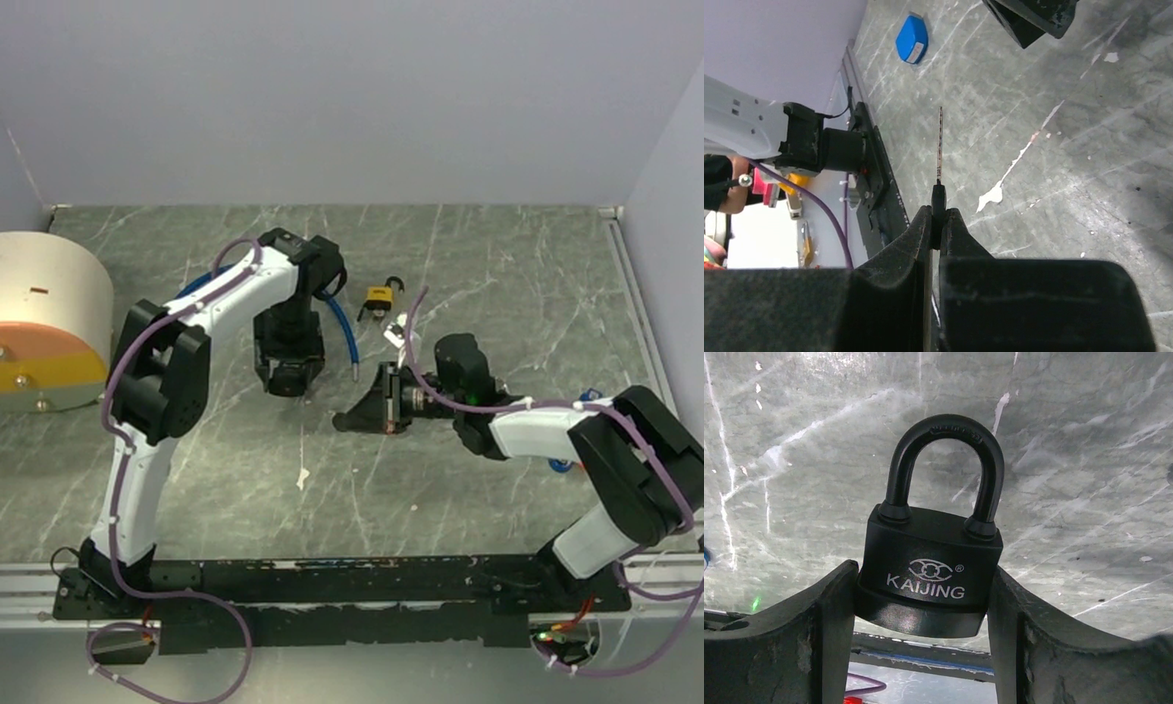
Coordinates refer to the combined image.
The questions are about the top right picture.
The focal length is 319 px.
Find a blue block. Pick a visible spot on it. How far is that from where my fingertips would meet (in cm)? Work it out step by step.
Where the fingertips would meet: pixel (942, 214), depth ≈ 14.9 cm
Blue block: pixel (911, 38), depth ≈ 37.2 cm
Ahead = object depth - fingertip depth = 37.2 - 14.9 = 22.3 cm
Right of the fingertips ≈ -4.5 cm
Down from the fingertips ≈ -17.8 cm
Straight-line distance = √(ahead² + right² + down²) = √(22.3² + (-4.5)² + (-17.8)²) = 28.9 cm
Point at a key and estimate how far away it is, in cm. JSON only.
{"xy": [938, 147], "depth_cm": 32.6}
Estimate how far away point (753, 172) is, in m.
1.352
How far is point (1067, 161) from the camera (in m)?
0.206
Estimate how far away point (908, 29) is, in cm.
37.7
